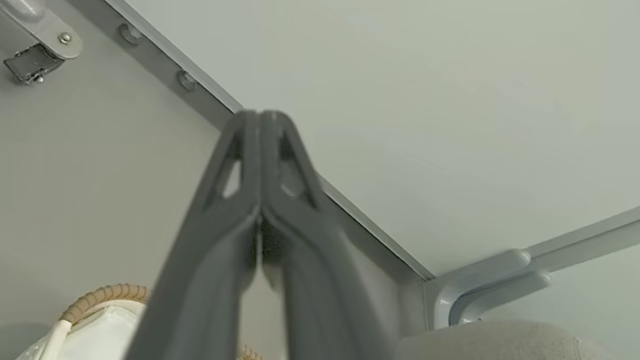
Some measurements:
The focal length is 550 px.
the spot at (399,0) depth from viewpoint (mm) ... 637
est. distance the spot at (399,0) to the spot at (357,186) (mm) ... 325
the spot at (79,192) distance to camera (mm) ... 596
depth at the spot at (610,133) (mm) ... 764
d(the spot at (79,192), the spot at (264,10)) (mm) ... 311
foreground pick, the spot at (357,186) vs the spot at (113,99) ... spot at (113,99)
